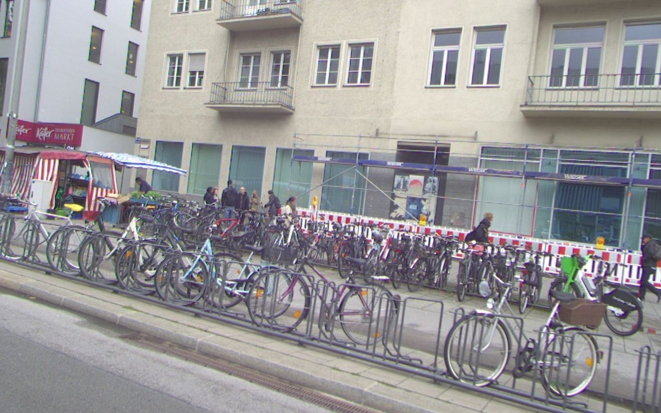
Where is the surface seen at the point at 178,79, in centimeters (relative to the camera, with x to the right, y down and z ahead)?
(-883, -709, 2959)

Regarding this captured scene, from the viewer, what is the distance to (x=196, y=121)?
26.1 m

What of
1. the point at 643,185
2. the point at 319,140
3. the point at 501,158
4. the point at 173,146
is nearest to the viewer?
the point at 643,185

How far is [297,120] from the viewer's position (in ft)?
76.5

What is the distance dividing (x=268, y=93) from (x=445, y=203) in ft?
32.9

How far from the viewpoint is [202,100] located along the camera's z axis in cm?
2600

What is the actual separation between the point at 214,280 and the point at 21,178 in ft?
46.5

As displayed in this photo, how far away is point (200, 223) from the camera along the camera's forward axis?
511 inches

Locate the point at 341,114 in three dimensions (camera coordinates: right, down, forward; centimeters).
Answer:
(45, -379, 2229)

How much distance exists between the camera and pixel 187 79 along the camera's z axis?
1053 inches

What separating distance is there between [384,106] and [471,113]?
3507 millimetres

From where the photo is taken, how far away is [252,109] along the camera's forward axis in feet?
77.8

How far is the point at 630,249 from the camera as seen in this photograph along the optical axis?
16.8 metres

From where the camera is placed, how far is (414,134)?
20755 millimetres

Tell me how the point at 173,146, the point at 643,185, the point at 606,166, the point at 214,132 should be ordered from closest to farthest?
the point at 643,185 → the point at 606,166 → the point at 214,132 → the point at 173,146

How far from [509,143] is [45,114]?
28.5m

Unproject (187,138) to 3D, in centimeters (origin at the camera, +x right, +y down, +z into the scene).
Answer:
(-737, -336, 2630)

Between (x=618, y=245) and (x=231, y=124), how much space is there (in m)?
16.8

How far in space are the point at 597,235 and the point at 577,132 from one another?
135 inches

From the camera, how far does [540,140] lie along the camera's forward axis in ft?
61.0

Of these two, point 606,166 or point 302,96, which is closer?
point 606,166

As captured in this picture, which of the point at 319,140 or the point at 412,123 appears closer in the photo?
the point at 412,123
